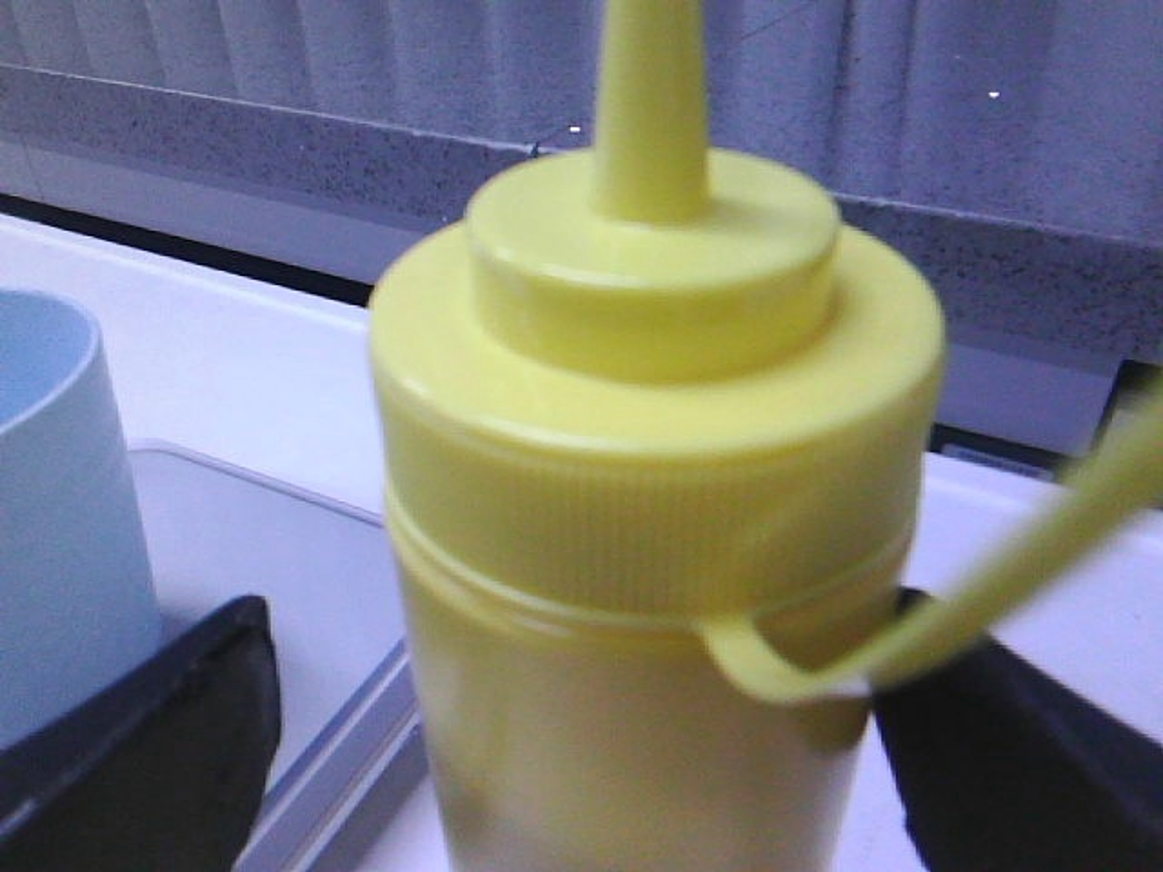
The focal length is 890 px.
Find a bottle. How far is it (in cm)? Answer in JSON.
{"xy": [660, 380], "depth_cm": 7.9}
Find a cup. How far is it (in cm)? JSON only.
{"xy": [79, 607], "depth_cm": 18.3}
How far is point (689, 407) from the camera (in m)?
0.08
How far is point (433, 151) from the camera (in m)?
0.39
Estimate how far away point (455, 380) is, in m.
0.08
